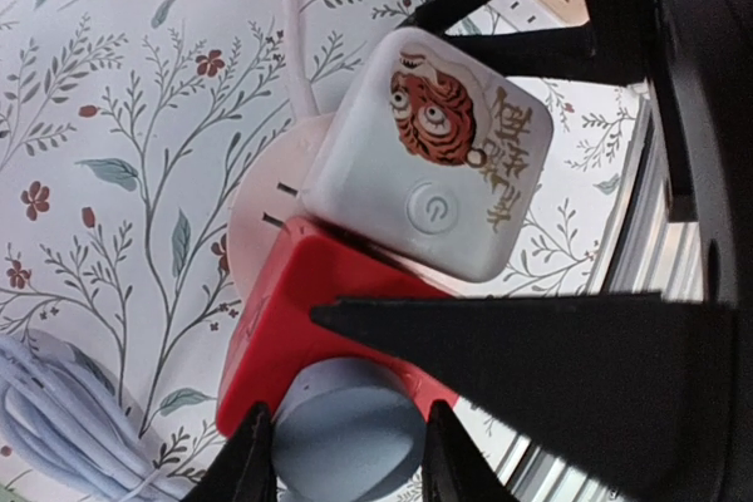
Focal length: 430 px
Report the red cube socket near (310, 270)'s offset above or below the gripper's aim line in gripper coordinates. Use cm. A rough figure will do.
Shift 3cm up.
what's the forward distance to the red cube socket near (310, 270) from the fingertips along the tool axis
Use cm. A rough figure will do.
2cm or so.
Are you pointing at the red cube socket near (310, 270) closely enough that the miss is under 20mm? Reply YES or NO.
NO
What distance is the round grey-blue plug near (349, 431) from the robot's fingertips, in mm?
Estimated at 12mm.
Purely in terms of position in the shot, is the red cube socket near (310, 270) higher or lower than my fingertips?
In the shot, the red cube socket near (310, 270) appears higher than the fingertips.
